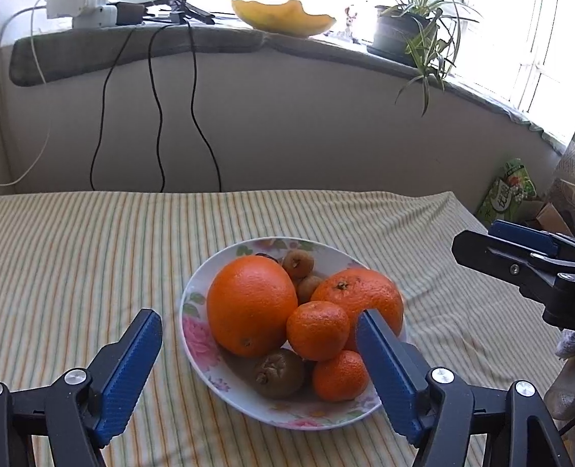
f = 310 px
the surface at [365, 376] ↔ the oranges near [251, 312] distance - 0.085 m
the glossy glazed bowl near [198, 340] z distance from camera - 0.198 m
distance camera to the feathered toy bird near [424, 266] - not in view
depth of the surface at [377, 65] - 0.481 m
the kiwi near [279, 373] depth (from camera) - 0.178 m
